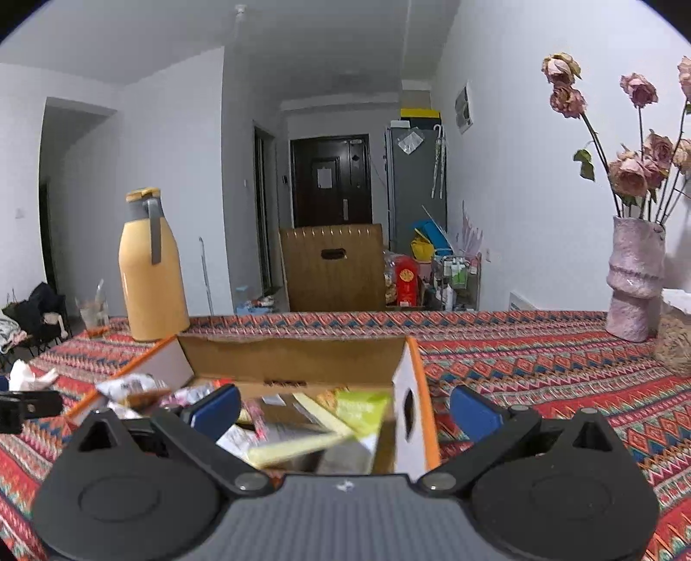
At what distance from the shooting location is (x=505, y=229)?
1.461 metres

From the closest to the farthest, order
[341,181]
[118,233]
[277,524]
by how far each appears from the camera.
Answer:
[277,524] < [118,233] < [341,181]

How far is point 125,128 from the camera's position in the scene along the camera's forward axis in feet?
7.595

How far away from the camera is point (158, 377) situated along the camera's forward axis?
1.156ft

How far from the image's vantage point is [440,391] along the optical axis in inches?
14.89

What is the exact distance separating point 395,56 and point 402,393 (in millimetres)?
3612

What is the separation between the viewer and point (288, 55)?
8.286 feet

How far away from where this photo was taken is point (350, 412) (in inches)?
11.39

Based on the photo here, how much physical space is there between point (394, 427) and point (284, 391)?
6.00 inches

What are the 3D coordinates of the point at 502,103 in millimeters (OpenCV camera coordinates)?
(785, -1053, 1231)

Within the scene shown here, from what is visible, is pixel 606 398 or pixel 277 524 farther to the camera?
pixel 606 398

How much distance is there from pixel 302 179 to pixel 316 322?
4430 mm

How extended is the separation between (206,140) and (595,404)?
3058mm

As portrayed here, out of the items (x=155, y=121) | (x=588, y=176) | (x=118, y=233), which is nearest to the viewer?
(x=588, y=176)

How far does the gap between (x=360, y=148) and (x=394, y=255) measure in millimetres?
2966

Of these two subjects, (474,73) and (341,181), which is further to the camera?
(341,181)

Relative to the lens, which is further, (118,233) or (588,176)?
(118,233)

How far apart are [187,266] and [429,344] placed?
2.790 m

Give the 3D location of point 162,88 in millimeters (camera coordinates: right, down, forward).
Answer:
(-1808, -2193, 2184)

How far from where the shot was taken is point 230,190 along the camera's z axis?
8.793ft

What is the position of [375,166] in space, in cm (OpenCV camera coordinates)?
(43.1, -213.8, 437.8)

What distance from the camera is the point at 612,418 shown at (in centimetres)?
26.6

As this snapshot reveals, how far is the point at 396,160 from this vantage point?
8.979 ft
